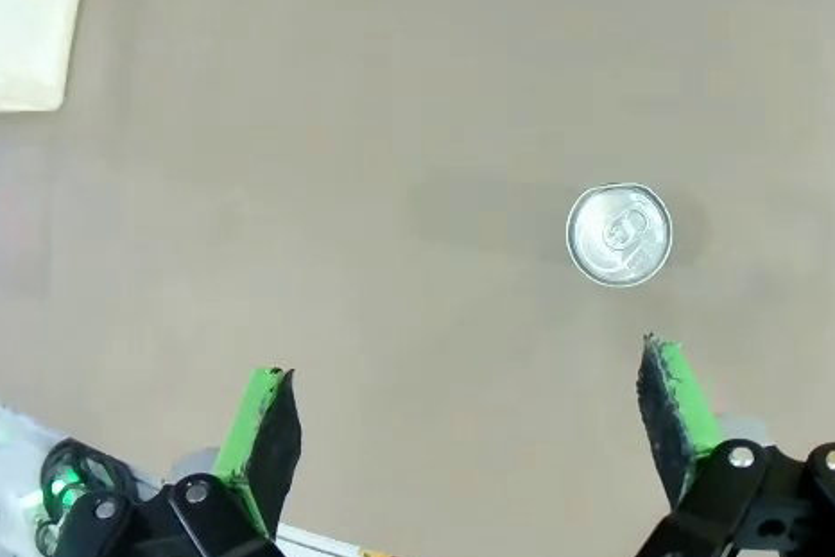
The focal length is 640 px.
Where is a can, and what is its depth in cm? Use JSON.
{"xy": [619, 226], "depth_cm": 31.2}
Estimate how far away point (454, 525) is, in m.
0.455
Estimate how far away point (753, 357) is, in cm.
41.7
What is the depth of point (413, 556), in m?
0.459
